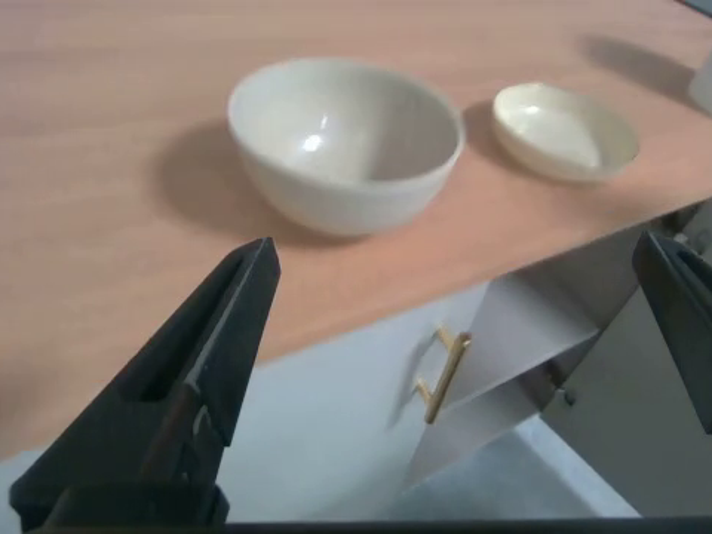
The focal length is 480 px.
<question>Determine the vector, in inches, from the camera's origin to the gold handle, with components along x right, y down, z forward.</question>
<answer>[1.1, 2.3, 16.0]</answer>
